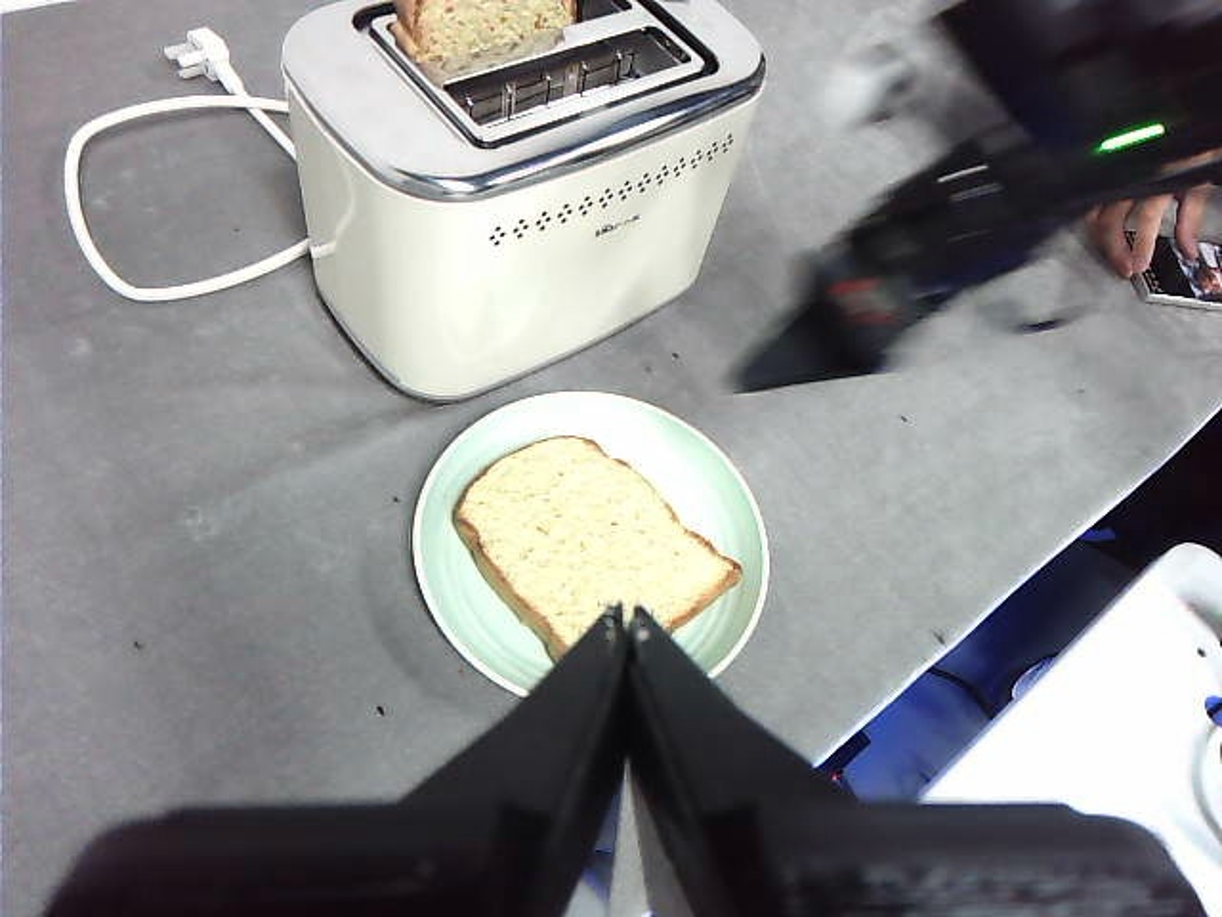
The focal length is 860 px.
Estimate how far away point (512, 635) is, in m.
0.464
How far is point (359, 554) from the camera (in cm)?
47.9
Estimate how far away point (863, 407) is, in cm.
60.1
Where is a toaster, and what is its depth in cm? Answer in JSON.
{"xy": [487, 287], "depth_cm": 45.3}
